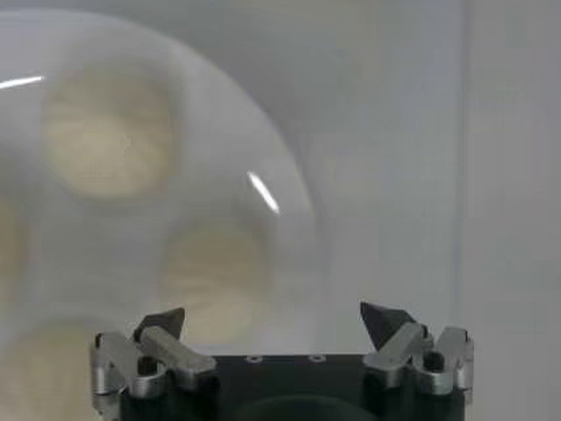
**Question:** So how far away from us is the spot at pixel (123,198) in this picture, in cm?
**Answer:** Close to 28.9 cm.

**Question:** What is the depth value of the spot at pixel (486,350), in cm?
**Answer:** The depth is 41.0 cm.

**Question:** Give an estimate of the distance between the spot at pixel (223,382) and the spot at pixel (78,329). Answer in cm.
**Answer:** Estimated: 16.1 cm.

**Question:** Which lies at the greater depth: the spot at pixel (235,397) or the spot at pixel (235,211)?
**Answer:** That's the spot at pixel (235,211).

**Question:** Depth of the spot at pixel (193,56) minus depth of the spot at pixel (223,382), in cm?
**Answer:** 15.2 cm behind.

